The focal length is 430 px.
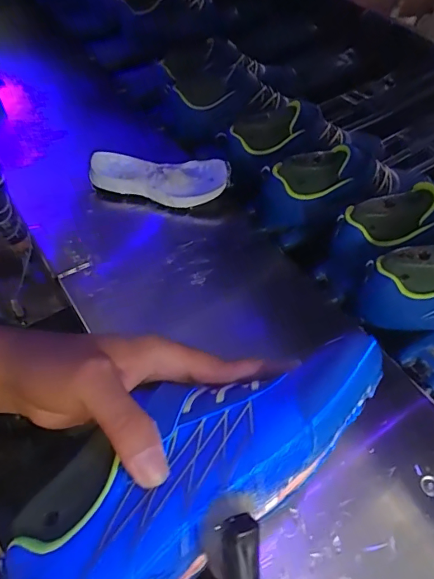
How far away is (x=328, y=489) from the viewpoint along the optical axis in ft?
1.20

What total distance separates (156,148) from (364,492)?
538 mm

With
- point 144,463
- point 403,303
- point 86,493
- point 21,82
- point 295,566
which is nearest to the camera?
point 144,463

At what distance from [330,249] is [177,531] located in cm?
42.0

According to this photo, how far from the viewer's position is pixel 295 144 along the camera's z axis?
599 mm

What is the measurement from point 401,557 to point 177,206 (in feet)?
1.42

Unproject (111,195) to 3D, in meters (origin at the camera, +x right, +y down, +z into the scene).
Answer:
(-0.142, -0.126, 0.583)

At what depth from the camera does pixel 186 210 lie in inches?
22.09

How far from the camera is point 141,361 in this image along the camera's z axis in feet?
0.83

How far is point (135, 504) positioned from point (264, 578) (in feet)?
0.59

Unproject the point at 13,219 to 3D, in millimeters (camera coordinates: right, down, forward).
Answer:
(-233, -80, 497)

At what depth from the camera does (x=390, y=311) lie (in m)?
0.48

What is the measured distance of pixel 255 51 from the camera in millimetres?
973

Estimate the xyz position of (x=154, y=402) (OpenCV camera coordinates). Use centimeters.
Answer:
(-3.6, 6.5, 25.0)

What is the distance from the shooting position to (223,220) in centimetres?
58.8

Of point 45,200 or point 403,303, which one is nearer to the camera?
point 403,303

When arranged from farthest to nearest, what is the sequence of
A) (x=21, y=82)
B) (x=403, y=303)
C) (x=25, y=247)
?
(x=21, y=82) > (x=25, y=247) > (x=403, y=303)

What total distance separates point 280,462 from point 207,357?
0.263 ft

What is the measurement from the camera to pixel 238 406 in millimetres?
235

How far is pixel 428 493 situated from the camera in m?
0.37

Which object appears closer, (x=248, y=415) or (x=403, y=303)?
(x=248, y=415)

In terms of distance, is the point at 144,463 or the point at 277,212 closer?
the point at 144,463

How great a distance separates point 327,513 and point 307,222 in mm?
352
